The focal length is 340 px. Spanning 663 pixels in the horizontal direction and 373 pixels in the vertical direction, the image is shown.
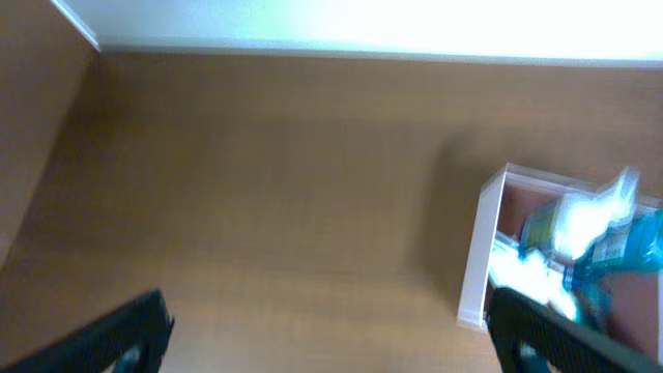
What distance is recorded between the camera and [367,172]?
0.552 metres

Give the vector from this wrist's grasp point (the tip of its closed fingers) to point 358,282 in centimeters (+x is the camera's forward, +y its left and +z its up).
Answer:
(39.7, -3.8, -10.5)

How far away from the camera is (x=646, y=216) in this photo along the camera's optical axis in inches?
15.27

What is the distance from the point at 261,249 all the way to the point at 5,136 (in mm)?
461

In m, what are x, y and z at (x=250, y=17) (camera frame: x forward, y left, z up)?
(0.603, 0.150, 0.307)

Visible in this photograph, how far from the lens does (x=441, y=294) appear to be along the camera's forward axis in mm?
478

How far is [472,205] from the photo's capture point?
0.519 m

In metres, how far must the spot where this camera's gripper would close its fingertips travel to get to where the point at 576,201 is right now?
0.409

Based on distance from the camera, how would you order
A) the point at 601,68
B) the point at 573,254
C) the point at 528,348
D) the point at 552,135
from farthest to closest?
the point at 601,68
the point at 552,135
the point at 573,254
the point at 528,348

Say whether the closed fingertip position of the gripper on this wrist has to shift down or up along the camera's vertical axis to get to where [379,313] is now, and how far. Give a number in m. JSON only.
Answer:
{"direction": "down", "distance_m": 0.145}

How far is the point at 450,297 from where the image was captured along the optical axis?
475 mm

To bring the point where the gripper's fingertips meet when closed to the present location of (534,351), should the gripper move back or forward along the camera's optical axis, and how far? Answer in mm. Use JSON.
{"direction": "back", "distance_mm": 18}

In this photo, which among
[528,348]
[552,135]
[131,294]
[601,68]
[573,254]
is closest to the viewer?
[528,348]

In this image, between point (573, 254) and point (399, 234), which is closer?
point (573, 254)

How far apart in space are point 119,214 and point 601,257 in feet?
2.339

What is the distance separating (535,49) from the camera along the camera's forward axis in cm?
58.8

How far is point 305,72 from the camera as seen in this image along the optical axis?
632 mm

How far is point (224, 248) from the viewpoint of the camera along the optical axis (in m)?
0.526

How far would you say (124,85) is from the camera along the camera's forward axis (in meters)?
0.655

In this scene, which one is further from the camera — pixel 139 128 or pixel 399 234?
pixel 139 128

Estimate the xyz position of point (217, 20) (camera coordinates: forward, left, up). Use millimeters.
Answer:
(617, 215, 309)

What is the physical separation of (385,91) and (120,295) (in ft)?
1.795

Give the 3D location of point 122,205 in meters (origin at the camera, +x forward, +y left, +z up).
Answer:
(0.564, 0.356, -0.031)

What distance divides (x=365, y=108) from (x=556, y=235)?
1.145 feet

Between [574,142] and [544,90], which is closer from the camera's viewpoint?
[574,142]

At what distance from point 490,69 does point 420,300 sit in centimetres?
42.5

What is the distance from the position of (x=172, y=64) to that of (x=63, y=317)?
477mm
